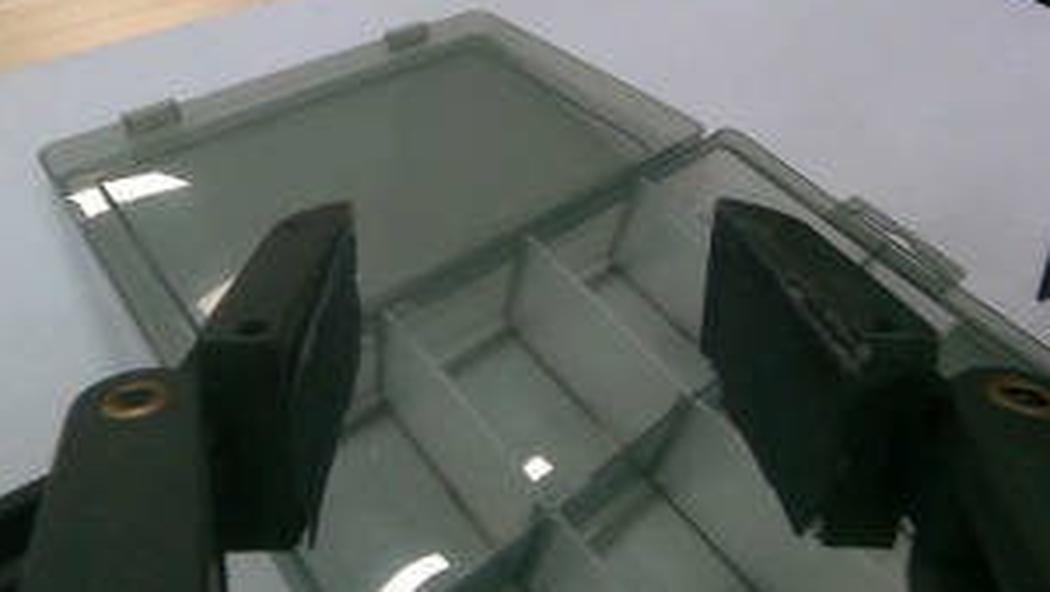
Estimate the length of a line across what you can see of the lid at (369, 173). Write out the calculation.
True size: about 23.2 cm
Endpoints: (101, 256), (640, 91)
Size in the image = sqrt((640 - 101)^2 + (256 - 91)^2) = 564 px
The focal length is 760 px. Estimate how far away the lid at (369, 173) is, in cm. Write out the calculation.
Depth = focal length * true size / size in the image = 760 * 23.2 / 564 = 31.3 cm
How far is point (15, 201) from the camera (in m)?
0.259
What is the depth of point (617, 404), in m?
0.214
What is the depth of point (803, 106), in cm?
35.5
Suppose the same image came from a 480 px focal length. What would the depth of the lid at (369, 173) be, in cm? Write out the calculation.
Depth = focal length * true size / size in the image = 480 * 23.2 / 564 = 19.7 cm
